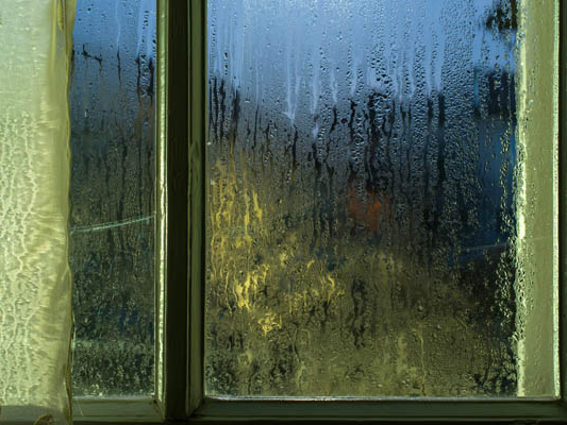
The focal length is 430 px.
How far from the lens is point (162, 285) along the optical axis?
2.56 feet

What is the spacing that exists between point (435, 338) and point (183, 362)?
468mm

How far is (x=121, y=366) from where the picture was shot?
2.66 ft

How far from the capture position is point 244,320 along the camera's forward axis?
82 cm

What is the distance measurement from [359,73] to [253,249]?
39cm

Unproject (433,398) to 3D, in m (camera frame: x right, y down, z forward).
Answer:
(0.28, 0.35, 0.82)

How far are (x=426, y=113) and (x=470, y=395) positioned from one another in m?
0.54

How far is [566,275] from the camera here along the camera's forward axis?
2.60ft

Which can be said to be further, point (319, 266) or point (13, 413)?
point (319, 266)

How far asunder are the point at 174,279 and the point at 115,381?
0.24 meters

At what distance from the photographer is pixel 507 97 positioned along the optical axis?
2.74 ft

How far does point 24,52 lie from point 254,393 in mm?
677

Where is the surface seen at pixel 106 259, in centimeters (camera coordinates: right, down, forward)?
(-33, 9, 81)

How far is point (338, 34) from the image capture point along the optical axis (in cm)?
82

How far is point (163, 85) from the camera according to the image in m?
0.78

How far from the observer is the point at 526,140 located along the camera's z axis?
2.73ft

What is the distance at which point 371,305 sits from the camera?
0.82 meters

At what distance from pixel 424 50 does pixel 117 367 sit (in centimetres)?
83

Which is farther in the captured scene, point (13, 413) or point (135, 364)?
point (135, 364)

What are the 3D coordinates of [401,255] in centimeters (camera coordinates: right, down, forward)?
(22, 8, 82)

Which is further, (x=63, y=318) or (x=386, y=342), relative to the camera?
(x=386, y=342)
